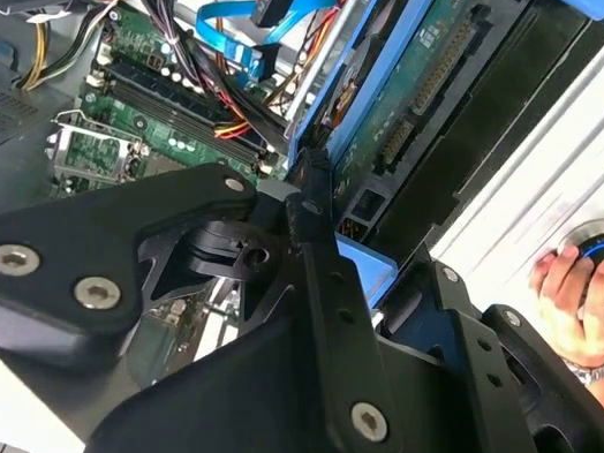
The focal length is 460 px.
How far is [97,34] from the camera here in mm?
360

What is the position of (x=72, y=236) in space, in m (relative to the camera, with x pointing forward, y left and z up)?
(0.074, 0.036, -0.002)

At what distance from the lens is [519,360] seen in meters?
0.104

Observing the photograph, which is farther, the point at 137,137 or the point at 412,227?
the point at 137,137

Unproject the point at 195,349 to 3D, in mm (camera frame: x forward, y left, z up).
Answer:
(454, 104, -121)

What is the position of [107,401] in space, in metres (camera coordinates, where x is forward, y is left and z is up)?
(0.065, 0.027, -0.024)

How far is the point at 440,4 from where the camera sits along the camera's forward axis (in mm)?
112

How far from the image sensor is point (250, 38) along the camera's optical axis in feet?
1.197

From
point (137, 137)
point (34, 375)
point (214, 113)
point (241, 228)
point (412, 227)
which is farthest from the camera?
point (137, 137)

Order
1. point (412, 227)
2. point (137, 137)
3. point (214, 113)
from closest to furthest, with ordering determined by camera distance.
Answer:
point (412, 227), point (214, 113), point (137, 137)

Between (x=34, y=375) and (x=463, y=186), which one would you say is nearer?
(x=34, y=375)

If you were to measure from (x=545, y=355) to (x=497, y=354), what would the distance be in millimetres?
24

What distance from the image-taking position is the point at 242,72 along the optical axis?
0.322m

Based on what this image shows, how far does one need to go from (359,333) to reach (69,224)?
0.051m

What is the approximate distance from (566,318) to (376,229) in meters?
0.376

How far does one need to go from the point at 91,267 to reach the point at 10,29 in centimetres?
39.4

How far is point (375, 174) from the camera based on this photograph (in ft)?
0.399

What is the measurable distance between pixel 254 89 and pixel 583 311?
35.8cm

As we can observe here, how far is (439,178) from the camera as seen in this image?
4.70 inches

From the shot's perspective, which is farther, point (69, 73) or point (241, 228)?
point (69, 73)

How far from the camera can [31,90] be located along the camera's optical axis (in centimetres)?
37.8

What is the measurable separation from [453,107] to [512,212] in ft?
1.195

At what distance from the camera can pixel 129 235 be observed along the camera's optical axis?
80 mm
